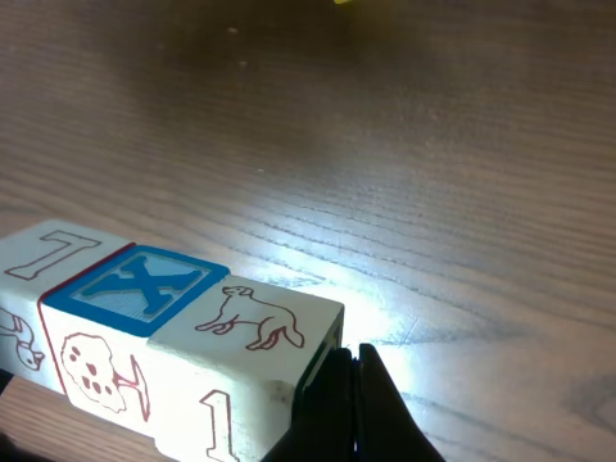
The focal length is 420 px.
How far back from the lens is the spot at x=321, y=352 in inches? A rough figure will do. 3
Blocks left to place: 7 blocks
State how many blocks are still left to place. There are 7 blocks left to place.
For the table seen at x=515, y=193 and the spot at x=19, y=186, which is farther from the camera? spot at x=19, y=186
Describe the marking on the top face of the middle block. It has a blue letter X on a lighter panel with a blue border.
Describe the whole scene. A row of toy blocks with letters, a number and animal drawings sits at the lower left, over a brown wooden surface. Dark gripper parts show at the bottom edge, and a bright patch of light reflects off the wood. A small bit of something yellow is just visible at the top edge.
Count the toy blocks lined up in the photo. Three blocks
